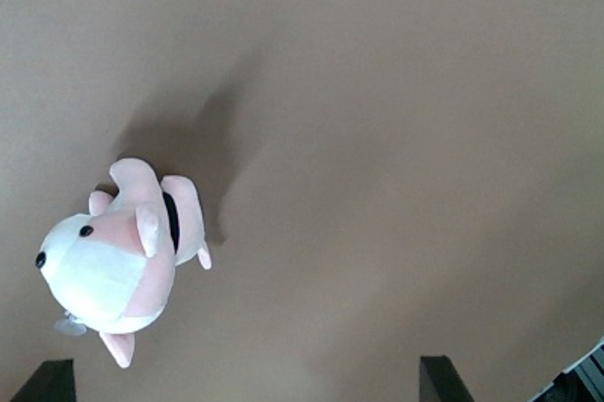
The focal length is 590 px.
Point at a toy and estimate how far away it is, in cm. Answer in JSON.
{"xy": [106, 260], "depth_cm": 46.2}
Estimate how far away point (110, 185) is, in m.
0.59
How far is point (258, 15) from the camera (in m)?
0.53
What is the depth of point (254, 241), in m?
0.65
